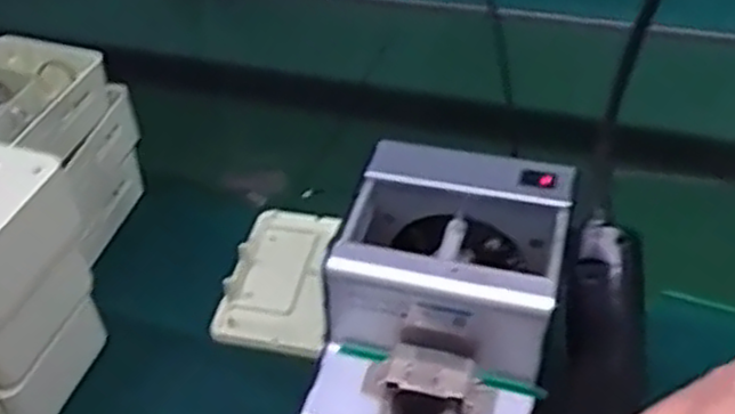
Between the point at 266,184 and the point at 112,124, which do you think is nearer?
the point at 112,124

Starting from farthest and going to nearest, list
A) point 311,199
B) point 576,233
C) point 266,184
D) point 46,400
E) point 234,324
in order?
point 266,184 > point 311,199 > point 234,324 > point 46,400 > point 576,233

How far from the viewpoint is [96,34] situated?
3.416 feet

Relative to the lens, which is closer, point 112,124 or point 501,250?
point 501,250

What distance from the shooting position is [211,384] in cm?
64.8

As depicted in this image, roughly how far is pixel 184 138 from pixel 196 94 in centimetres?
5.4

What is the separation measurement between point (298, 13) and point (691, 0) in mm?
453

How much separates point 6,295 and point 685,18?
81.8 centimetres

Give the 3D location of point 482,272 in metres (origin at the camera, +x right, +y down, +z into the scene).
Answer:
(0.061, 0.035, 0.454)

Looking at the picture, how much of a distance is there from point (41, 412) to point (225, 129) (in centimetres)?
35.8

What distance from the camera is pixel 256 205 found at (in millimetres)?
731

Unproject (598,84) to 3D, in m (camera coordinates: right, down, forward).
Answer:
(0.258, -0.137, 0.975)

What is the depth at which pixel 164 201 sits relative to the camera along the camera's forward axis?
0.731 meters

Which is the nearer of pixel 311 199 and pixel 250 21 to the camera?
pixel 311 199

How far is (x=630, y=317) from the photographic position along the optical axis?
18.01 inches

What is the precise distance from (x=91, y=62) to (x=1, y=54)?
3.33 inches

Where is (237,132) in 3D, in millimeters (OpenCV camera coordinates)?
(-127, -73, 802)

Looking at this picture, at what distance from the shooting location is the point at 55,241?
492mm

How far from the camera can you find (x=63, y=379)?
1.785ft

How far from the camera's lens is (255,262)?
2.096 ft

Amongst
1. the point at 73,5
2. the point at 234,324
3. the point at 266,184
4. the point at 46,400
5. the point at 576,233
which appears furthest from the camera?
the point at 73,5

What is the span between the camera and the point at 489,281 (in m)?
0.449

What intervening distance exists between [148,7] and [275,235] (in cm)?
53.6
